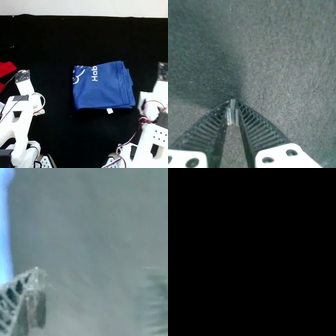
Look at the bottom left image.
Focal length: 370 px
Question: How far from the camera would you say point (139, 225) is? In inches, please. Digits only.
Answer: 9.5

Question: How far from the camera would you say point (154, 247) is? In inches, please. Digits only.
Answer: 9.5

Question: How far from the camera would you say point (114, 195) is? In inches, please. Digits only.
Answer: 9.5

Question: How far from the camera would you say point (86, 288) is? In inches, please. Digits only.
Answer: 9.1

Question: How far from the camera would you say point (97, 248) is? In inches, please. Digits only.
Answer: 9.2

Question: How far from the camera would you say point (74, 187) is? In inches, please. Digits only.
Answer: 9.3

